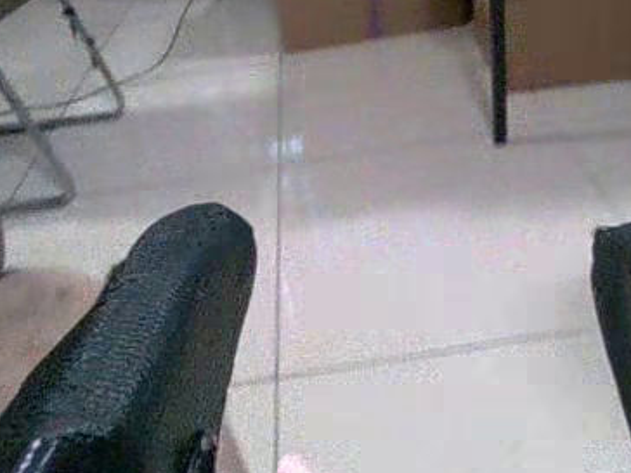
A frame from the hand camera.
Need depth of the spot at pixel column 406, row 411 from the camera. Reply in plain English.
The range from the camera to the spot at pixel column 406, row 411 is 833 millimetres.
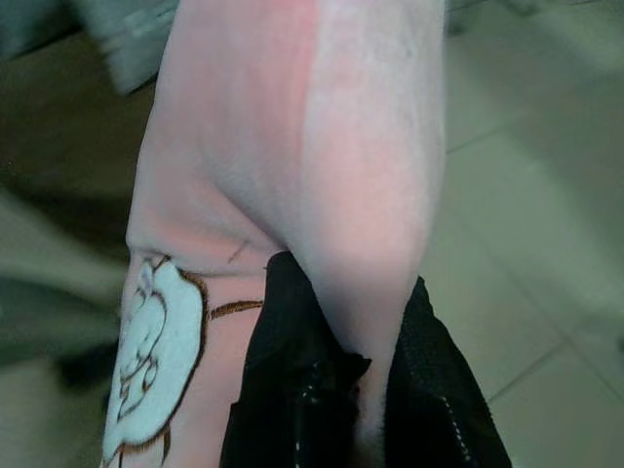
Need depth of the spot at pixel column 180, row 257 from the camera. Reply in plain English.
The range from the camera to the spot at pixel column 180, row 257 is 129 millimetres.
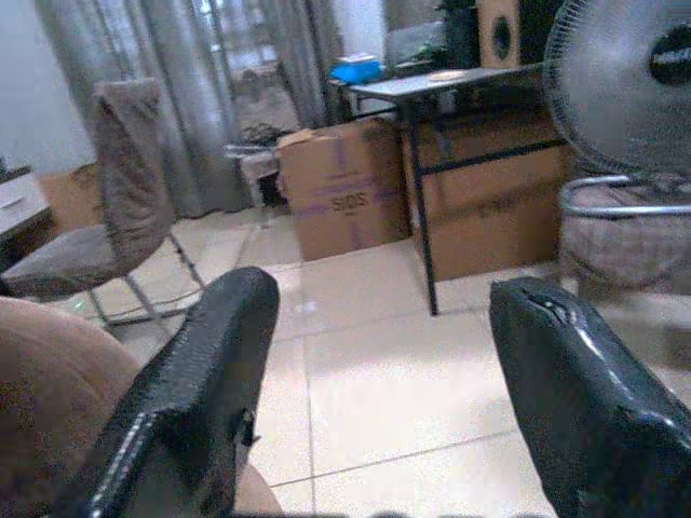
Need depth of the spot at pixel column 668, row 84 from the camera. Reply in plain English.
The range from the camera to the spot at pixel column 668, row 84 is 748 millimetres.
